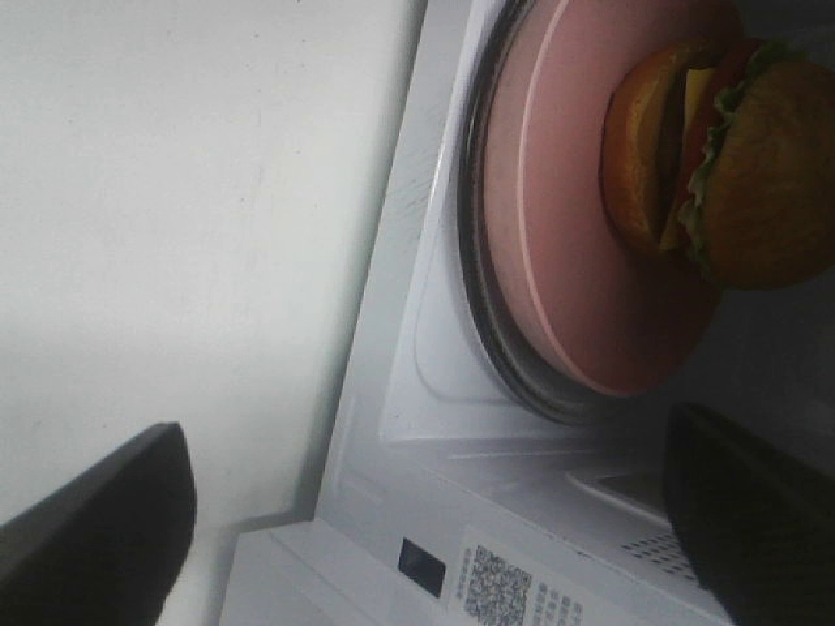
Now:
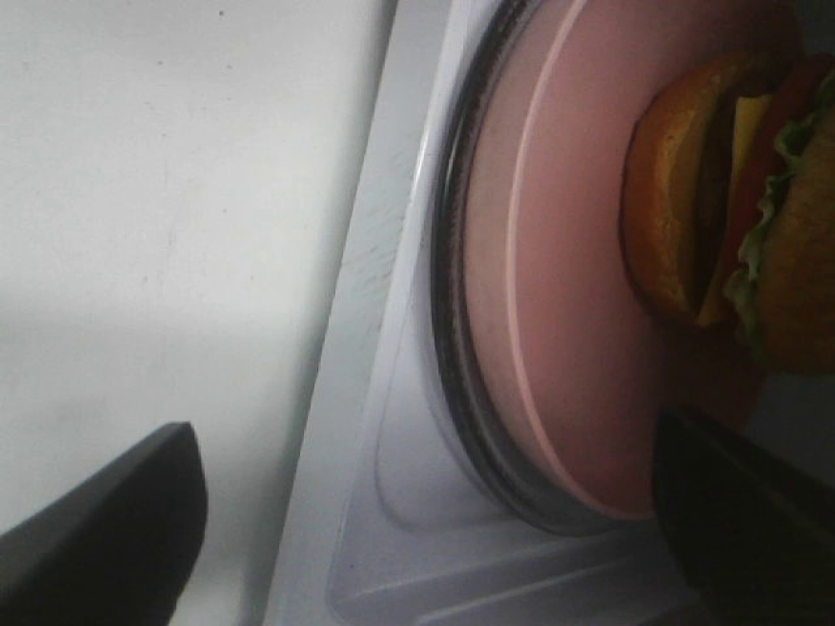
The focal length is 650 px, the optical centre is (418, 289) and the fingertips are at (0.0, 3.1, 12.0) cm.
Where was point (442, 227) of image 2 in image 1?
[466, 168]
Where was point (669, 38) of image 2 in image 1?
[638, 26]
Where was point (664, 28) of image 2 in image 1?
[634, 17]
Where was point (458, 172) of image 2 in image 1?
[478, 122]
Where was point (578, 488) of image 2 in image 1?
[578, 370]
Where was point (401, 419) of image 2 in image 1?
[433, 309]
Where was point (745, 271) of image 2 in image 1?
[693, 200]
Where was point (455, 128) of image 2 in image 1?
[477, 88]
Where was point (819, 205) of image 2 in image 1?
[748, 148]
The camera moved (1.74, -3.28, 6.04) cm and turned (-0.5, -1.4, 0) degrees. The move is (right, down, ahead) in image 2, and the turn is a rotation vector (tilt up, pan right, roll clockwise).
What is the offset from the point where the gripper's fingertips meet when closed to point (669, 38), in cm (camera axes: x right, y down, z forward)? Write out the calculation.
Same point in image 1: (638, 26)
Lens distortion: small
Without the rotation = (638, 26) rotated by (0.5, 1.4, 0) degrees = (657, 17)
Disparity in y = 17 - 38 = -21 px
Pixels from centre = 17 - 289 = -272 px
Depth = (focal length * move down - pixels from centre * move ahead) / disparity = (650 * (-3.28) - (-272) * 6.04) / (-21) = (-2132 - (-1642.88)) / (-21) = -489.12 / (-21) = 23.3 cm
Right of the camera = (x - centre x) * depth / focal length = (669 - 418) * 23.3 / 650 = 9.0 cm
Down from the camera = (y - centre y) * depth / focal length = (38 - 289) * 23.3 / 650 = -9.0 cm
From the fingertips = (right, down, depth) - fingertips = (9.0, -9.0, 23.3) - (0.0, 3.1, 12.0) = (9.0, -12.1, 11.3) cm
Between the fingers? no
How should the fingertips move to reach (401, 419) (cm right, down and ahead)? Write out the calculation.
Same point in image 1: (433, 309)
Lens distortion: small
Without the rotation = (433, 309) rotated by (0.5, 1.4, 0) degrees = (449, 303)
Disparity in y = 303 - 419 = -116 px
Pixels from centre = 303 - 289 = 14 px
Depth = (focal length * move down - pixels from centre * move ahead) / disparity = (650 * (-3.28) - 14 * 6.04) / (-116) = (-2132 - 84.56) / (-116) = -2216.56 / (-116) = 19.1 cm
Right of the camera = (x - centre x) * depth / focal length = (401 - 418) * 19.1 / 650 = -0.5 cm
Down from the camera = (y - centre y) * depth / focal length = (419 - 289) * 19.1 / 650 = 3.8 cm
From the fingertips = (right, down, depth) - fingertips = (-0.5, 3.8, 19.1) - (0.0, 3.1, 12.0) = (-0.5, 0.7, 7.1) cm
Between the fingers? no
